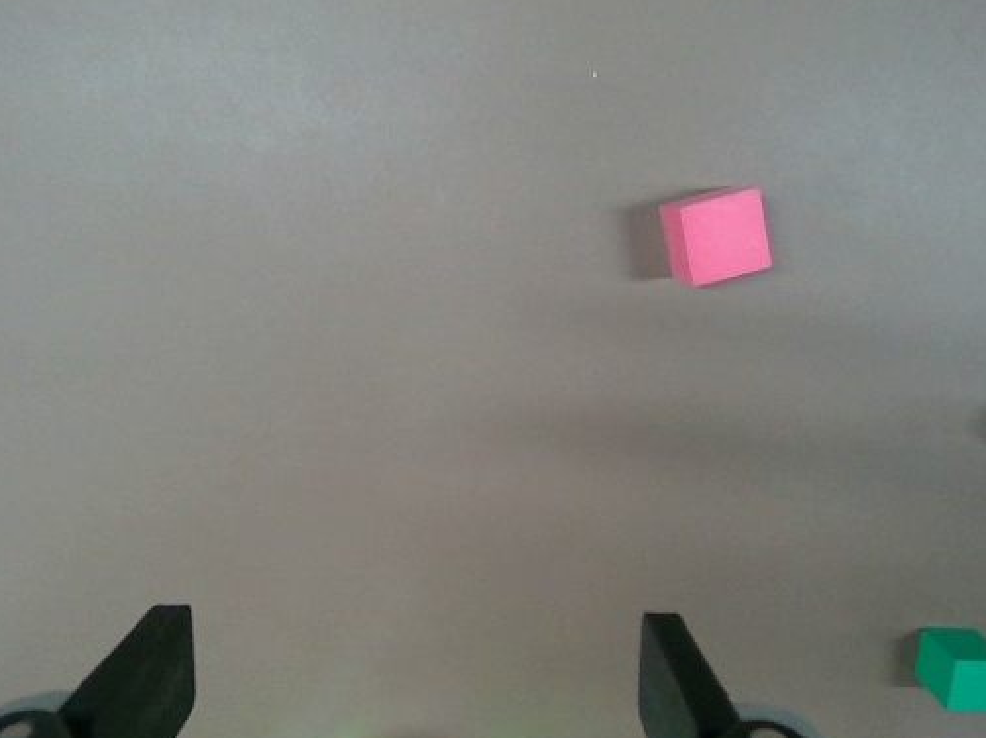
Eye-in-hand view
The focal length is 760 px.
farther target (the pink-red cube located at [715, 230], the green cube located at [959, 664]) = green cube
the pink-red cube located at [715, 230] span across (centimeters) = 7
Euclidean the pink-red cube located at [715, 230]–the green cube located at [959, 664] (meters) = 0.44
